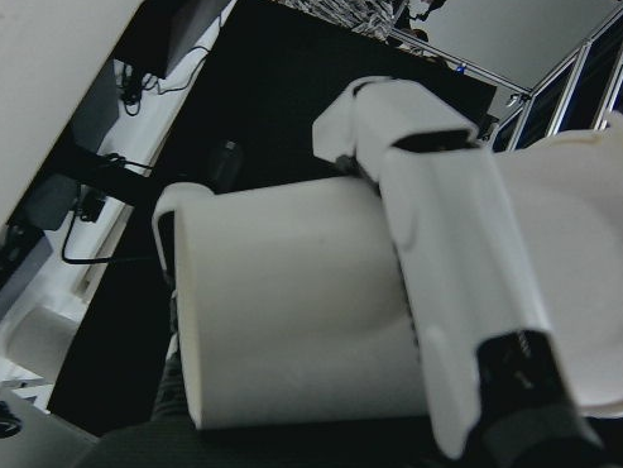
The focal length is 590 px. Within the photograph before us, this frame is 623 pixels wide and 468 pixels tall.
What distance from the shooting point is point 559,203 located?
120 millimetres

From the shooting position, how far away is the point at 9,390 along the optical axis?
77.5cm

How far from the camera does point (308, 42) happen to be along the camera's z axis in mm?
663

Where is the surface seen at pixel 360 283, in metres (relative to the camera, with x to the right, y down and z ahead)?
(0.009, 0.009, 0.105)

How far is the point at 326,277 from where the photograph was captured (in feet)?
0.345

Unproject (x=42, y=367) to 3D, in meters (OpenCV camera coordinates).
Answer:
(-0.347, 0.172, 0.738)

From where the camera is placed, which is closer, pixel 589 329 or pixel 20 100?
pixel 589 329

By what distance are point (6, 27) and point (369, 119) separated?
30.9 cm

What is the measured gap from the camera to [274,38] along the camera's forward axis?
0.665m

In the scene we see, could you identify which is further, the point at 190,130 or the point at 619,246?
the point at 190,130

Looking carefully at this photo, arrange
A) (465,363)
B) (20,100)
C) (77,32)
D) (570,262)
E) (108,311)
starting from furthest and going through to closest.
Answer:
(108,311), (77,32), (20,100), (570,262), (465,363)

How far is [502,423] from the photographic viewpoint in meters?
0.081

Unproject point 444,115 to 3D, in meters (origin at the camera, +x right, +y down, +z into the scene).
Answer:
(0.025, -0.022, 0.111)

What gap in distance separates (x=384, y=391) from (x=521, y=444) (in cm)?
3.2

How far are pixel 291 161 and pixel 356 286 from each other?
54.6 cm

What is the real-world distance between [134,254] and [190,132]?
5.93 inches

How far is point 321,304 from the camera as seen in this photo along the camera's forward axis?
10.5 centimetres

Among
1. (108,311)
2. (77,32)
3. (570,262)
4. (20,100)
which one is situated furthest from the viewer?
(108,311)

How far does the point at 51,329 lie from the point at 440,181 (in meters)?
0.751

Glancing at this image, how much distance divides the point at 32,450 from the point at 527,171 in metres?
0.760

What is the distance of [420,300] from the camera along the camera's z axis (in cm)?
9.5

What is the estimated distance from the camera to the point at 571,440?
0.077 metres

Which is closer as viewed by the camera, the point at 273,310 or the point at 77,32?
the point at 273,310
